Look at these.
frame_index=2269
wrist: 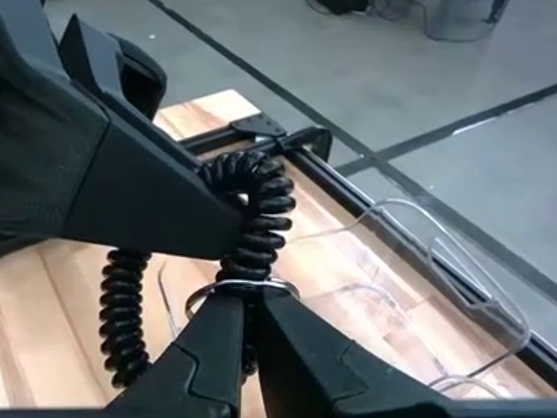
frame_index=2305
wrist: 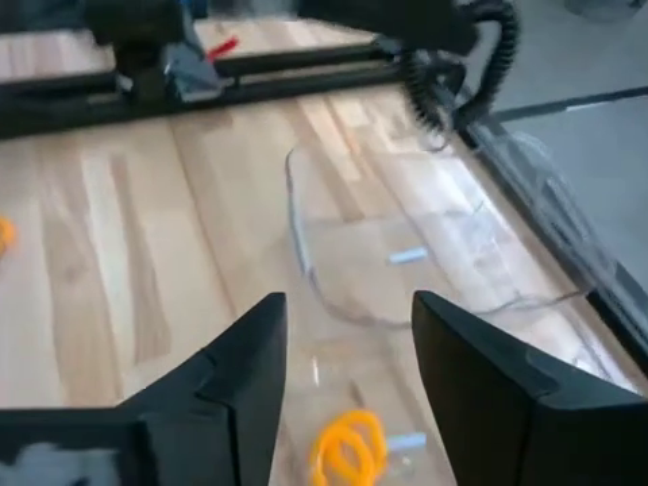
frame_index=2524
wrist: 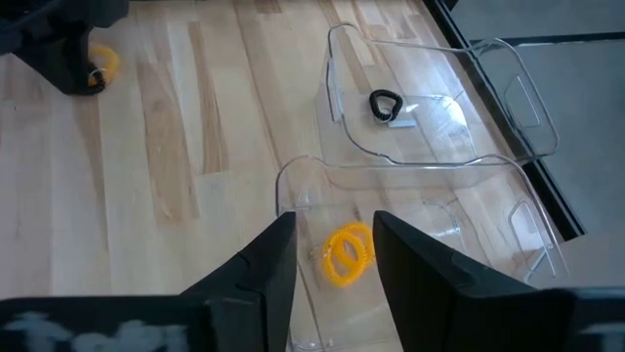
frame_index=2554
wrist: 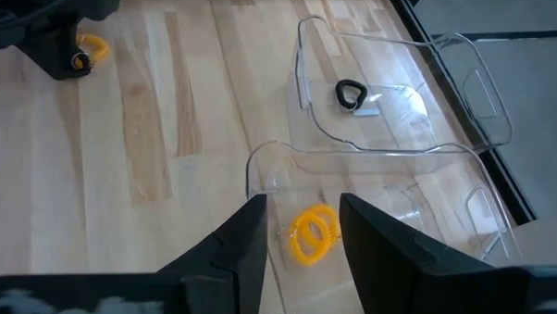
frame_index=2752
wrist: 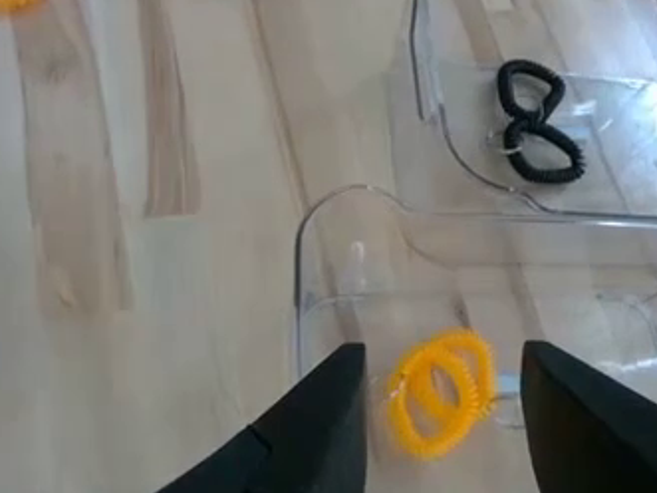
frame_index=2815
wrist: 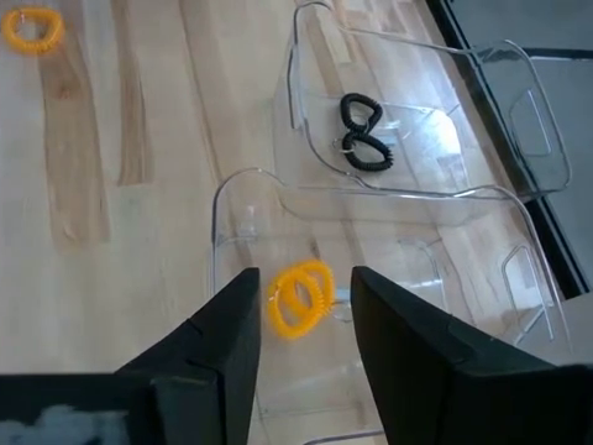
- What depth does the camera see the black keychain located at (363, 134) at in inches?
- 16.9 inches
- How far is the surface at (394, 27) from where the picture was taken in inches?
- 20.9 inches
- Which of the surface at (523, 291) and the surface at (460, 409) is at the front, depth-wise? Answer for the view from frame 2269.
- The surface at (460, 409)
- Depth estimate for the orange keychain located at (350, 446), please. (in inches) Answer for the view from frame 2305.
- 13.1 inches
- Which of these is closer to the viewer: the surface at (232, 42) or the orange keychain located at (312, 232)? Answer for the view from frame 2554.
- The orange keychain located at (312, 232)
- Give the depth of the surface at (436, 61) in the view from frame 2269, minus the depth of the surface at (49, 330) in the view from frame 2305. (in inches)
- 105.3 inches
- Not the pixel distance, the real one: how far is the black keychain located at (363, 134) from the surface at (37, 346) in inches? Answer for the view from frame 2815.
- 13.7 inches
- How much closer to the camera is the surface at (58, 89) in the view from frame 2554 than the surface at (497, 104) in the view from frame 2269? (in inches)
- 92.3 inches
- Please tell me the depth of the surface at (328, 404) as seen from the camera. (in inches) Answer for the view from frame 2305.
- 14.2 inches
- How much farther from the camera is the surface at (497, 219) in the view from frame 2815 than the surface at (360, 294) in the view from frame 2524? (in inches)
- 5.0 inches
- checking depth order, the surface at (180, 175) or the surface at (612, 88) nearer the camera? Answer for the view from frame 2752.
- The surface at (180, 175)
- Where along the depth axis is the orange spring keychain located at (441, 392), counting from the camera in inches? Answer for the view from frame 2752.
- 13.1 inches
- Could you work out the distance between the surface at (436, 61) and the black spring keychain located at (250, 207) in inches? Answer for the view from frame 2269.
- 125.3 inches
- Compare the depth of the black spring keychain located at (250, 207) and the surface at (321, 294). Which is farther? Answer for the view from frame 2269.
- The surface at (321, 294)
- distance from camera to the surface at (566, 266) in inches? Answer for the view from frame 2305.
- 18.9 inches
